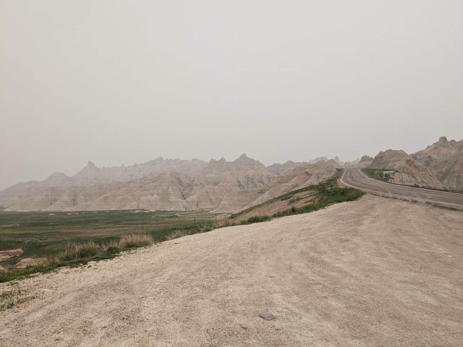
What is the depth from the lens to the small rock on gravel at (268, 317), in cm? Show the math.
Opposite edges: (258, 316), (276, 317)
Actual size across the view ~ 37.6 cm
Apparent size = sqrt((276 - 258)**2 + (317 - 316)**2) = 18 px
Focal length ~ 210 px
Distance from the camera = focal length * actual size / apparent size = 210 * 37.6 / 18 = 438.7 cm
